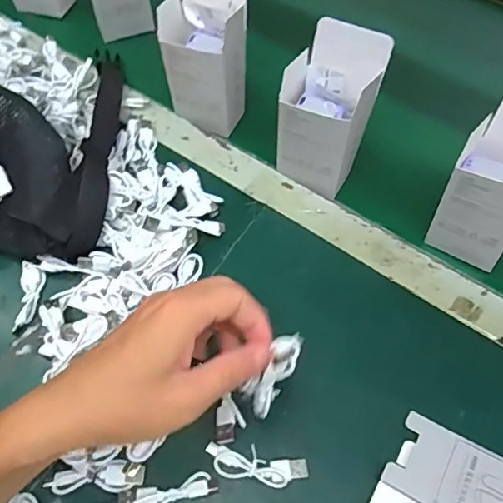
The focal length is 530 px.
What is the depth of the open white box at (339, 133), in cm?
46.1
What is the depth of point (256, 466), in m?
0.38
